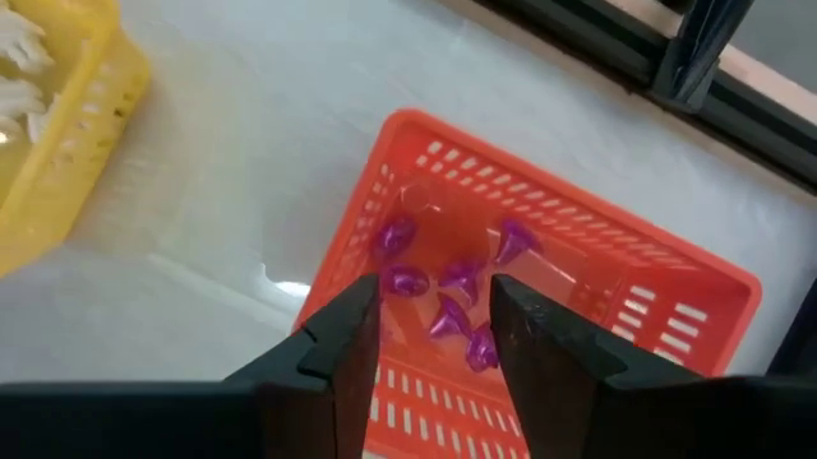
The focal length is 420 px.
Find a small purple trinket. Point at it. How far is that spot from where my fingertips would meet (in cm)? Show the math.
Where the fingertips would meet: at (447, 299), depth ~ 10.9 cm
Small purple trinket: at (517, 240), depth ~ 19.6 cm
Forward = object depth - fingertip depth = 19.6 - 10.9 = 8.7 cm
Right of the fingertips ~ 4.2 cm
Down from the fingertips ~ -1.3 cm
Straight-line distance = sqrt(forward**2 + right**2 + down**2) = sqrt(8.7**2 + 4.2**2 + (-1.3)**2) = 9.7 cm
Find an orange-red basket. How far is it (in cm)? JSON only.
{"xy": [673, 298], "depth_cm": 17.9}
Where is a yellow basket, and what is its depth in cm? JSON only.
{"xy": [97, 77], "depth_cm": 13.2}
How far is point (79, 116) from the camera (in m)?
0.135
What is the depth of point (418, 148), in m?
0.159
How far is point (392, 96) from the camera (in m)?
0.190
